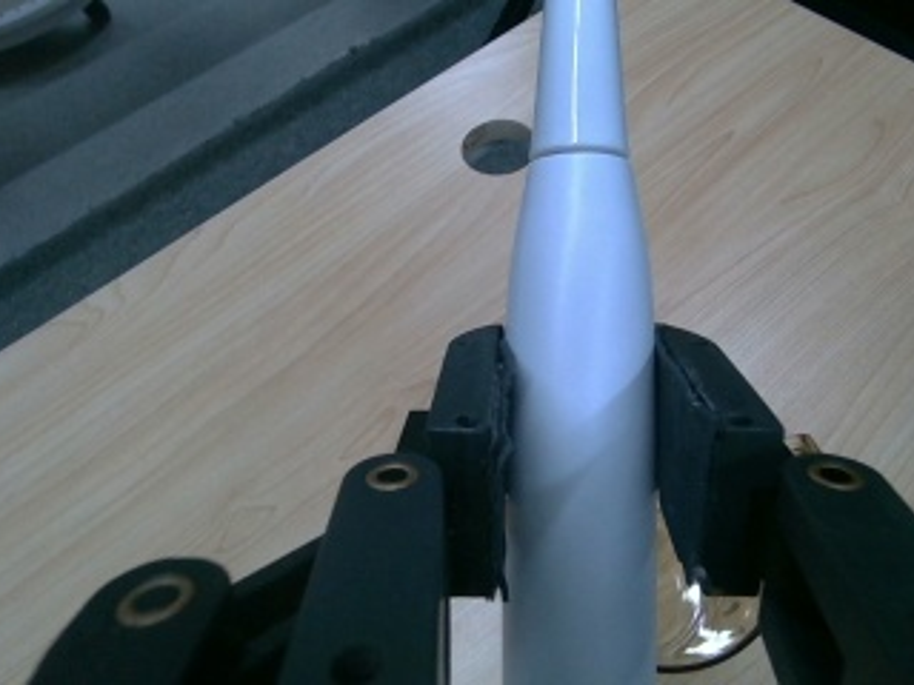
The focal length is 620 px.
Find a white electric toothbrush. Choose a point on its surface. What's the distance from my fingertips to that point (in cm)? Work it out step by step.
Where the fingertips would meet: pixel (570, 378), depth ≈ 11.2 cm
White electric toothbrush: pixel (578, 321), depth ≈ 9.1 cm
Forward = object depth - fingertip depth = 9.1 - 11.2 = -2.1 cm
Right of the fingertips ≈ -0.1 cm
Down from the fingertips ≈ -1.0 cm
Total distance = sqrt(forward^2 + right^2 + down^2) = sqrt((-2.1)^2 + (-0.1)^2 + (-1.0)^2) = 2.3 cm
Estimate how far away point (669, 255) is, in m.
0.352
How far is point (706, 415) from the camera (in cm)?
7.7
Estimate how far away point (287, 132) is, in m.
1.271
